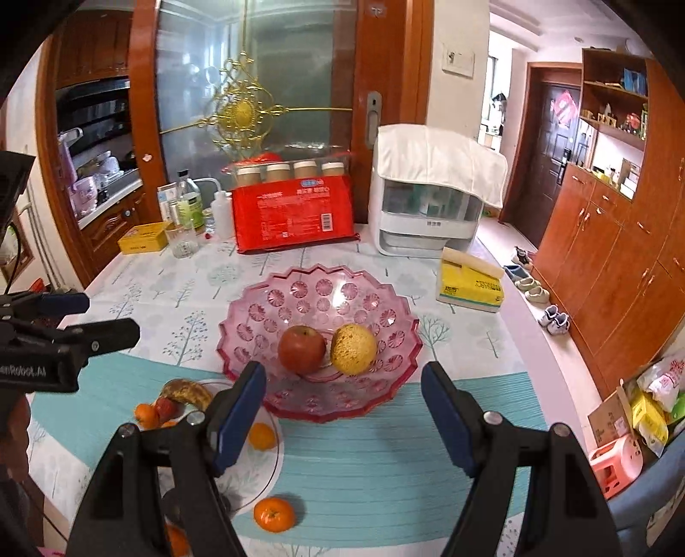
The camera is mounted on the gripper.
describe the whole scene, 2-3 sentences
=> A gripper is over a home table with a tree-patterned cloth and a teal striped section, with a pink scalloped glass bowl in the middle and fruit in and around it. Bottles, a red package and a white covered container stand at the back of the table. Behind it are a glass-paneled door, a kitchen on the left and wooden cabinets on the right.
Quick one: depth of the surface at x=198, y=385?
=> 12.1 inches.
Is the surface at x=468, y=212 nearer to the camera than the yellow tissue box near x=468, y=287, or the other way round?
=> The yellow tissue box near x=468, y=287.
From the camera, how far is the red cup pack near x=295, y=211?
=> 22.5 inches.
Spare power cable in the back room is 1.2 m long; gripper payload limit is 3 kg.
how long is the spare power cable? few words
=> 1.2 m long
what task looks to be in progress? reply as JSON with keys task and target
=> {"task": "likely moving fruit between the table and the bowl", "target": "fruit"}
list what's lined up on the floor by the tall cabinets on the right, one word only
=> Shoes
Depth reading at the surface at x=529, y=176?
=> 90.7 inches.
